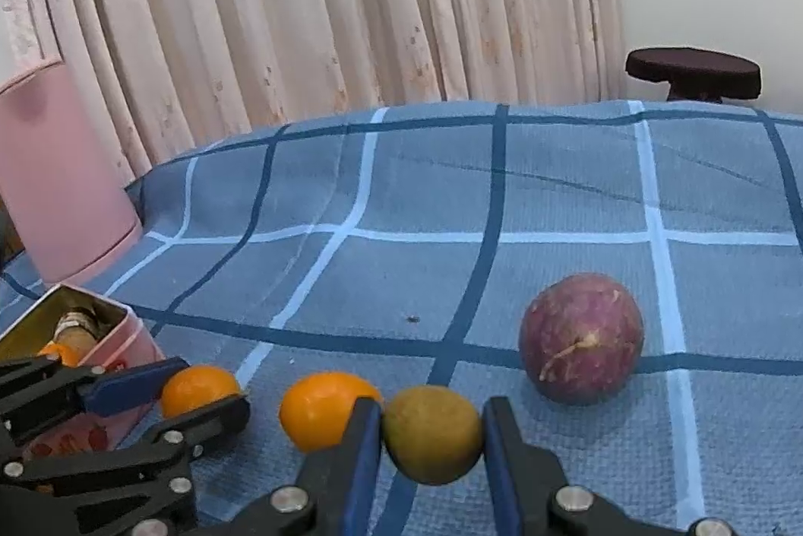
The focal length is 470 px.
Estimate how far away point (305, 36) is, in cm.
109.0
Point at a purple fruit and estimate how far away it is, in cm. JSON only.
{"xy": [583, 328], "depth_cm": 15.6}
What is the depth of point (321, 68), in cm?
115.4
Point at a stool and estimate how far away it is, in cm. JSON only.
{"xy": [697, 74], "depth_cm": 146.1}
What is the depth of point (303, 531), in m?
0.073
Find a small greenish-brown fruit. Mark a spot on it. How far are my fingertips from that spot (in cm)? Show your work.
Where the fingertips would meet: pixel (430, 423), depth ≈ 12.9 cm
Small greenish-brown fruit: pixel (431, 427), depth ≈ 10.9 cm
Ahead = object depth - fingertip depth = 10.9 - 12.9 = -2.0 cm
Right of the fingertips ≈ 0.0 cm
Down from the fingertips ≈ -0.5 cm
Distance = sqrt(ahead^2 + right^2 + down^2) = sqrt((-2.0)^2 + 0.0^2 + (-0.5)^2) = 2.1 cm
